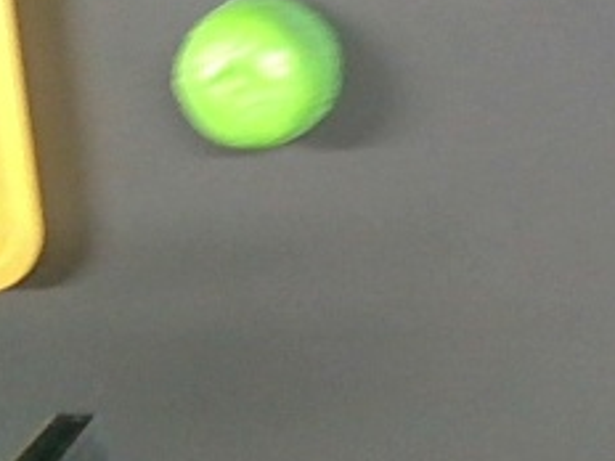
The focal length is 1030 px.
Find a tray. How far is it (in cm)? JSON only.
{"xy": [11, 59], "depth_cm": 51.9}
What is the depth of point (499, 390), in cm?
56.1
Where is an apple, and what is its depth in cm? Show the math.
Position in the image: (258, 70)
Opposite edges: (198, 132), (316, 14)
Apparent span = √((316 − 198)² + (132 − 14)²) = 167 px
Real span ≈ 8.2 cm
Depth = focal length × real span ÷ apparent span = 1030 × 8.2 ÷ 167 = 50.6 cm
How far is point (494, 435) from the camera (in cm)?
56.5
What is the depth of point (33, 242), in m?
0.534
